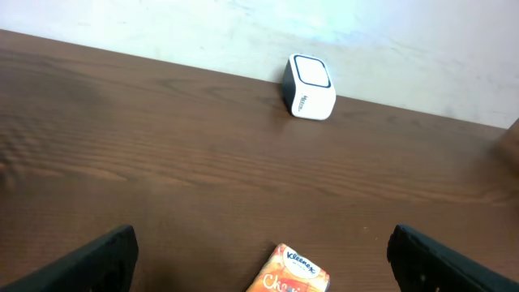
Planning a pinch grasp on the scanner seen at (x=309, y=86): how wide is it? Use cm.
The scanner seen at (x=309, y=86): about 11.8 cm.
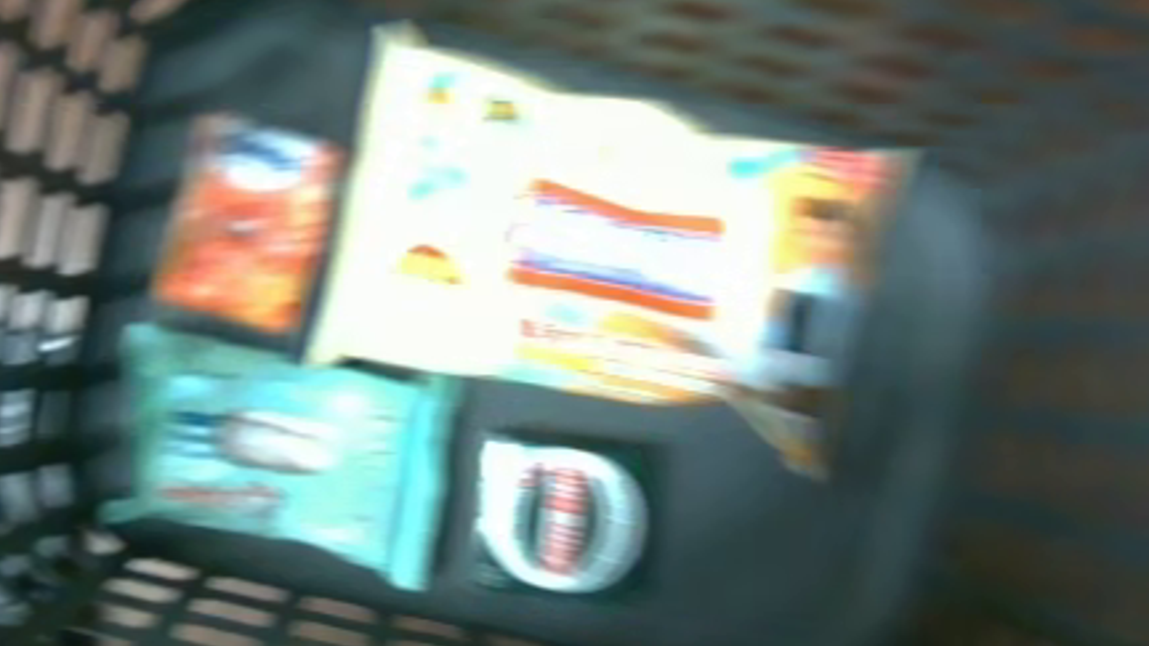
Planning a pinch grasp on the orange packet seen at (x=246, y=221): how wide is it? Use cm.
The orange packet seen at (x=246, y=221): about 5.8 cm.
